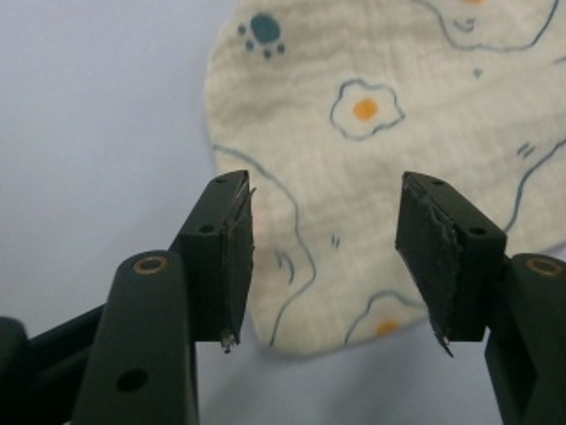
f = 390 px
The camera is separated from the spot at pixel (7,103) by 16.2 centimeters.
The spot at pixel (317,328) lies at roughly 12.8 centimeters from the camera.
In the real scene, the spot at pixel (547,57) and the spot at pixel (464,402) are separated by 14.1 centimeters, point to point.
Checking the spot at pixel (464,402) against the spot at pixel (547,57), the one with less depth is the spot at pixel (464,402).
